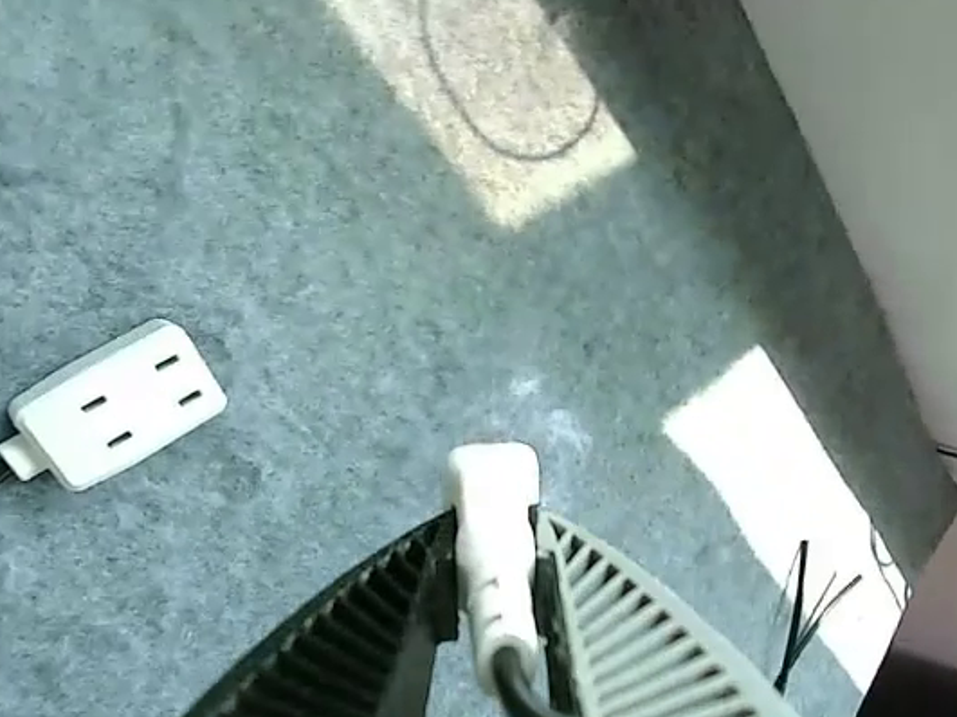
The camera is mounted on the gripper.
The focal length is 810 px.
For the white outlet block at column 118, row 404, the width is 32 millimetres.
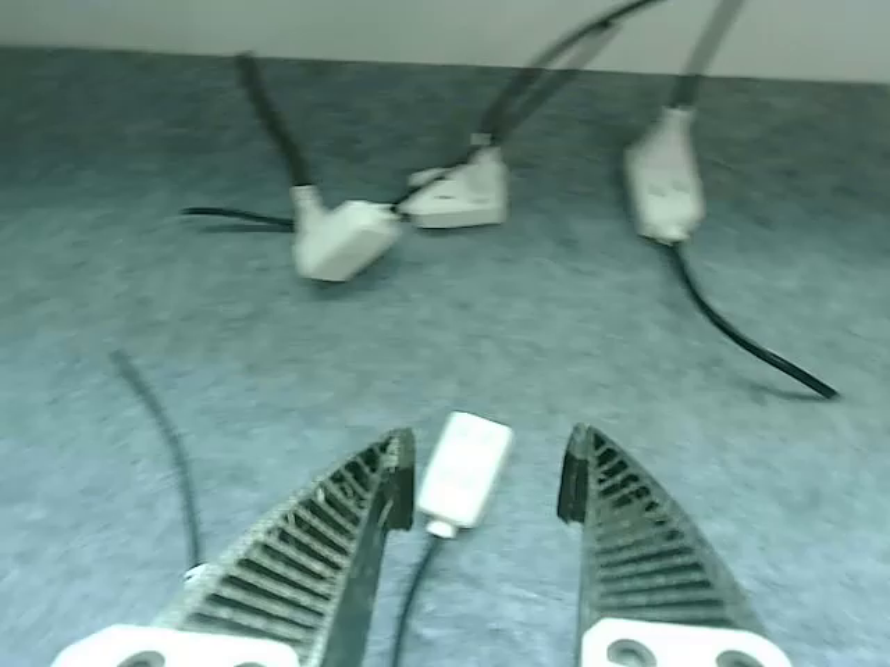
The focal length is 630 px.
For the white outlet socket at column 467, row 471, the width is 34 millimetres.
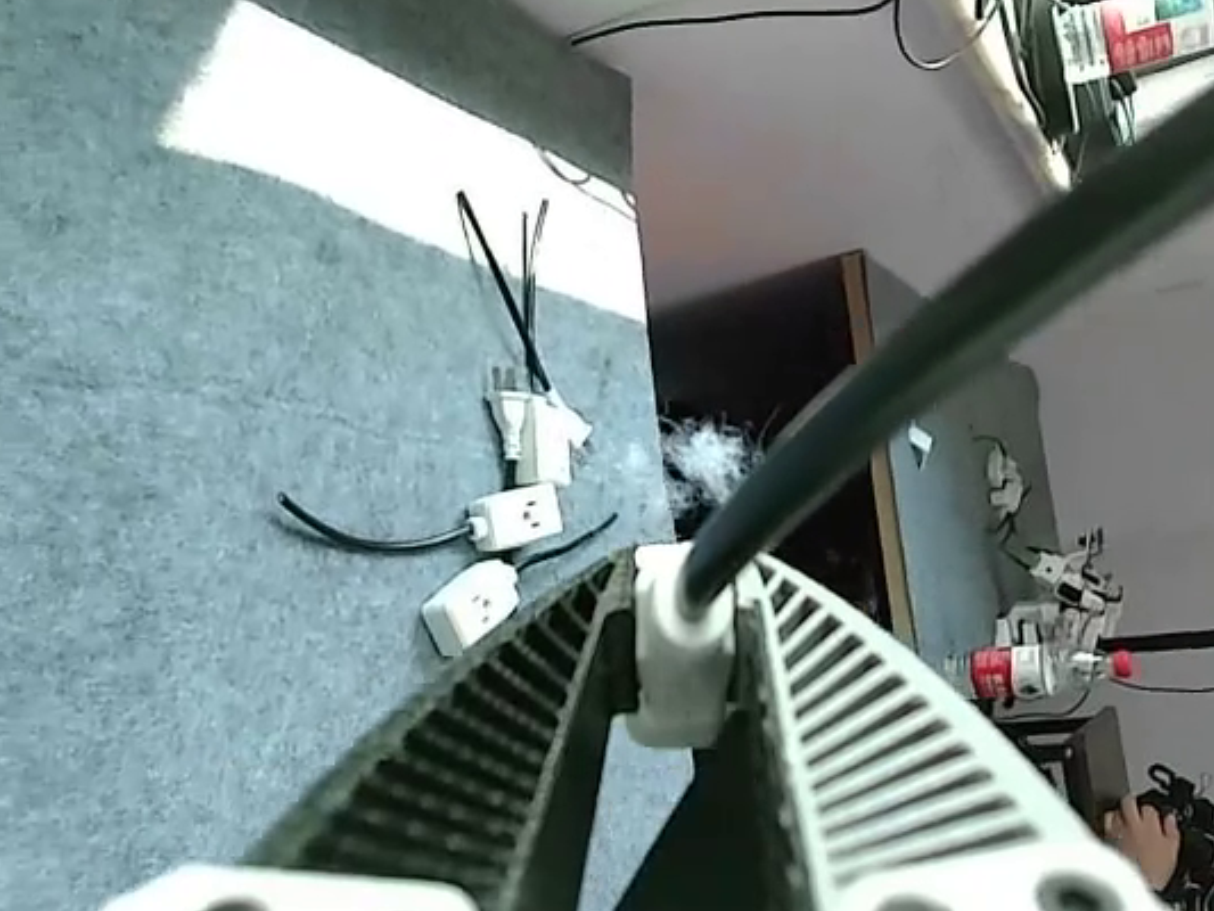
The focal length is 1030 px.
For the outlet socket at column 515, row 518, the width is 31 millimetres.
